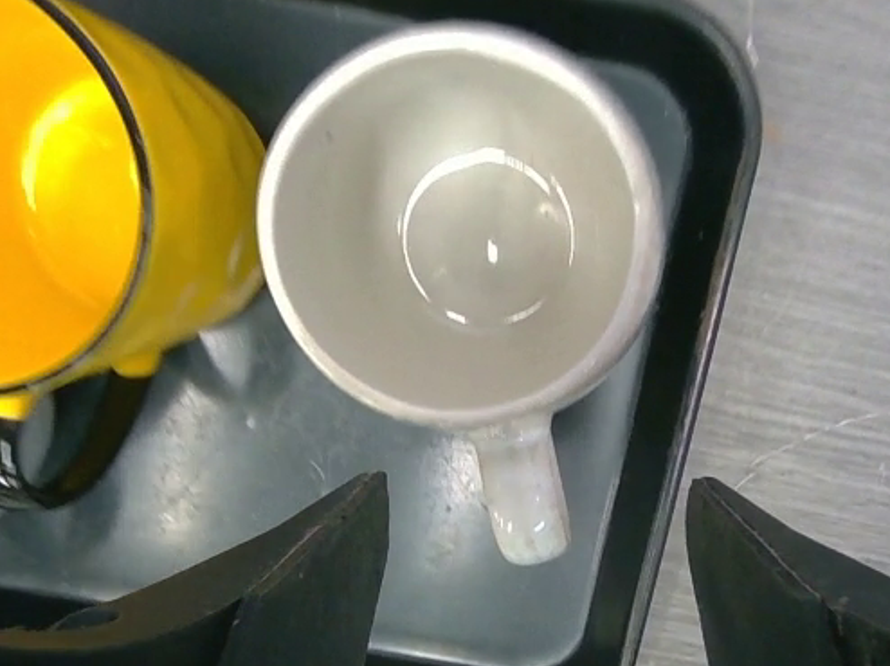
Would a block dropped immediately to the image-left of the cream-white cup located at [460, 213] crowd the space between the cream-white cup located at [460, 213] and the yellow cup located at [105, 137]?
yes
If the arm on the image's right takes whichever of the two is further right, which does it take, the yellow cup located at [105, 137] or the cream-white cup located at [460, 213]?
the cream-white cup
